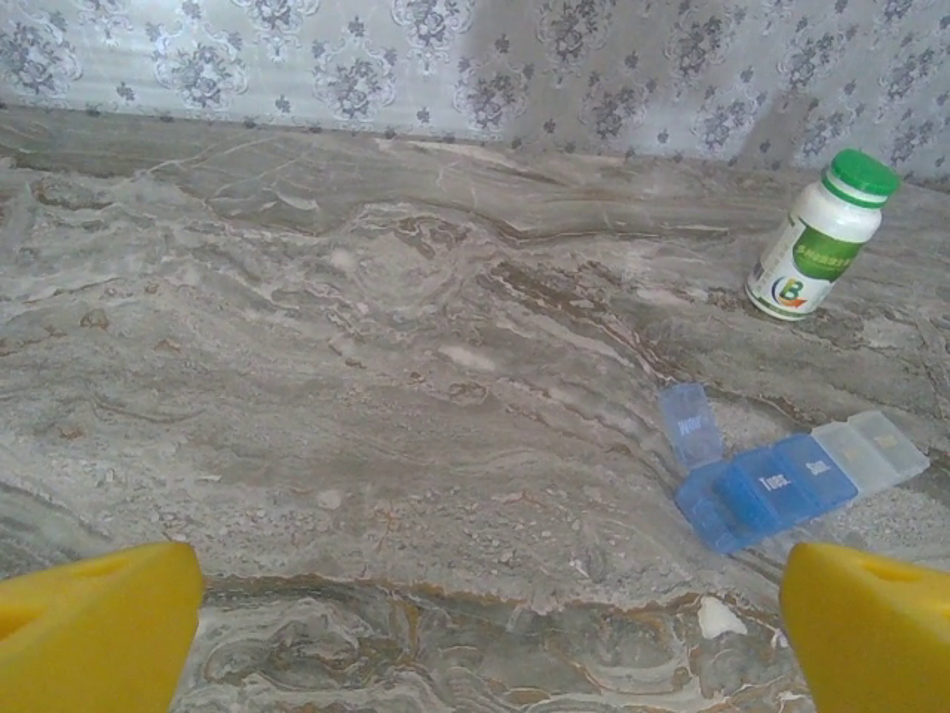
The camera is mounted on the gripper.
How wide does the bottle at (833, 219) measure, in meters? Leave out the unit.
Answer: 0.049
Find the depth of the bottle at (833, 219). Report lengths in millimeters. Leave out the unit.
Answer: 356
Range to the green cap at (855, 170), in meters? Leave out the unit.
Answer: 0.348
